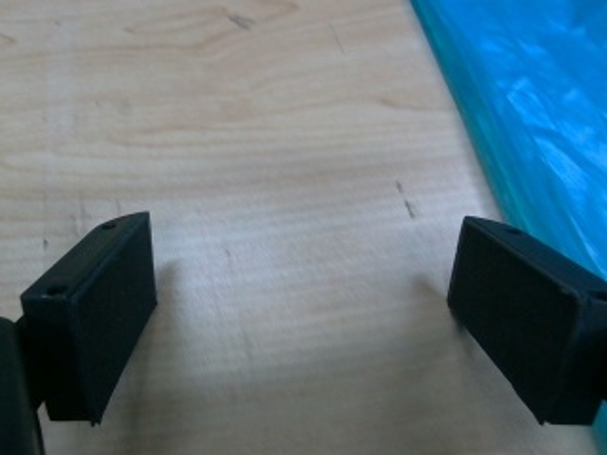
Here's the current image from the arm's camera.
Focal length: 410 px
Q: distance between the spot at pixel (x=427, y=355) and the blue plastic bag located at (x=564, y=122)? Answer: My estimate is 3.4 in.
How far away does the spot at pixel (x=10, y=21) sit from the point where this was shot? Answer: It's roughly 5.5 in from the lens.
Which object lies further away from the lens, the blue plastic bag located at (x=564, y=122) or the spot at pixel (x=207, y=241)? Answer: The more distant is the blue plastic bag located at (x=564, y=122).
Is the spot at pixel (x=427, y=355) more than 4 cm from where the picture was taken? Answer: yes
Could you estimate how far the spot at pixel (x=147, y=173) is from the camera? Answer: 4.5 in, roughly.
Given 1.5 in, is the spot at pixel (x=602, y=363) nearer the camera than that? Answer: no
